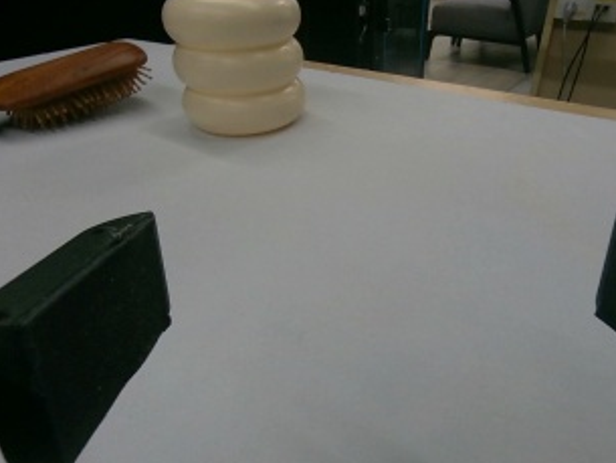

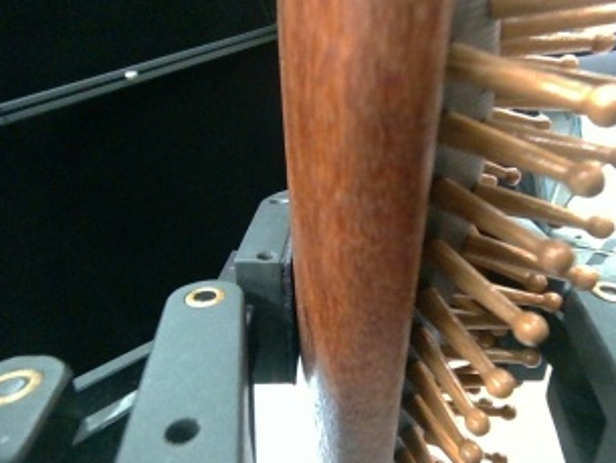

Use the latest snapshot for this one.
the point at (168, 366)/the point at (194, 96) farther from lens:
point at (194, 96)
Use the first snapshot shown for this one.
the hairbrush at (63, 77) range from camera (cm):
38
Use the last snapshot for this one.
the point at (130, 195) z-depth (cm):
116
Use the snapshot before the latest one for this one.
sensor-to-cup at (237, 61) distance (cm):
33
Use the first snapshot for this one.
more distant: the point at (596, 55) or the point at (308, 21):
point at (308, 21)
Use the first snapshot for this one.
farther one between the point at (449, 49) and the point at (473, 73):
point at (449, 49)
